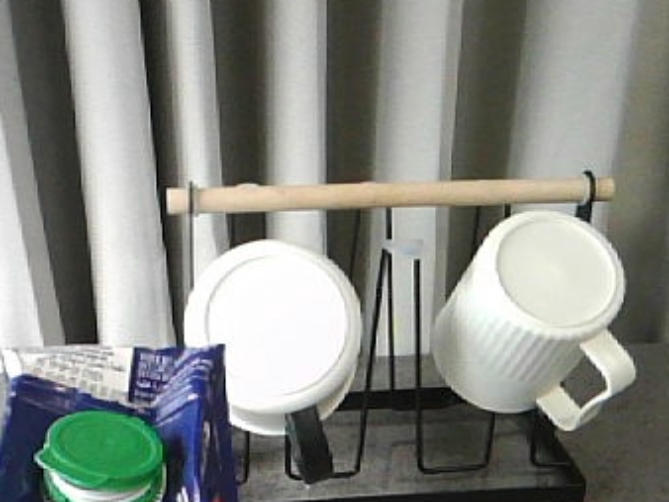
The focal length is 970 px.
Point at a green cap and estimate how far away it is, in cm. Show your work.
Position in the image: (101, 465)
Endpoints: (36, 464), (165, 464)
Apparent size = 165 − 36 = 129 px
Real size ≈ 3.2 cm
Depth = focal length × real size ÷ apparent size = 970 × 3.2 ÷ 129 = 24.1 cm
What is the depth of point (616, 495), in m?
0.573
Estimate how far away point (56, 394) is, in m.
0.271
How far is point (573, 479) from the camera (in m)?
0.570
